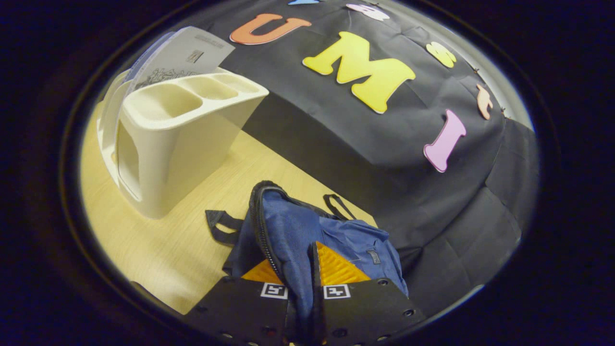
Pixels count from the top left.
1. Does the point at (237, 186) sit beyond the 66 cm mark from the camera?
no
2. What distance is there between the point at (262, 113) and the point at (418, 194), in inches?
about 28.4 in
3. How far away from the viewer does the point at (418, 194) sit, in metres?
about 0.548 m
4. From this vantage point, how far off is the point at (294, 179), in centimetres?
about 46.6 cm
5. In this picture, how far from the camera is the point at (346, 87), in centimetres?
about 42.3 cm
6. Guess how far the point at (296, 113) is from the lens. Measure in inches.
about 17.9 in
